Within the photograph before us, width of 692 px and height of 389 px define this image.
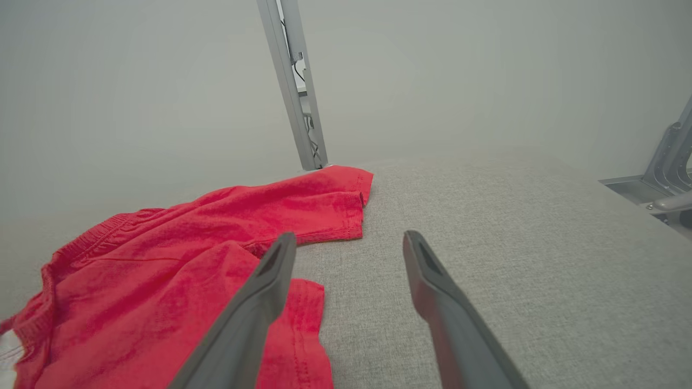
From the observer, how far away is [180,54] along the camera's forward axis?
532mm

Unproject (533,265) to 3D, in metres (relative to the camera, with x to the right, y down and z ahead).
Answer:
(0.141, 0.037, 0.196)

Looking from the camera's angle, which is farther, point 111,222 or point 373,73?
point 373,73

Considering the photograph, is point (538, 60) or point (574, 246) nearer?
point (574, 246)

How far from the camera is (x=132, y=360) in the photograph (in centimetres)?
16.7

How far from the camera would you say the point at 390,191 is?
31.0 cm

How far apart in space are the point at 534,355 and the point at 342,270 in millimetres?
134

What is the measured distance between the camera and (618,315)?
15.3cm

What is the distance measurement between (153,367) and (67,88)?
0.708 metres

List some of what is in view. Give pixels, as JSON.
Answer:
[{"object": "garment", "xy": [189, 254]}]

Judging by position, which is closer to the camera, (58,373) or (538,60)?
(58,373)

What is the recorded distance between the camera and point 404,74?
22.67 inches

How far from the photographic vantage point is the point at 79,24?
483 mm

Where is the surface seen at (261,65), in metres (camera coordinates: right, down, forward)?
(-0.175, -0.319, 0.556)

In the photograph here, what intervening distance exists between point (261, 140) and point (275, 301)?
62.1 cm

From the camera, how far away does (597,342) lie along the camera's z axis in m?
0.144

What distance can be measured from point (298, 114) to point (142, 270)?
0.492m

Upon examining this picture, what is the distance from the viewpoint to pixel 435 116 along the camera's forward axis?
0.625m
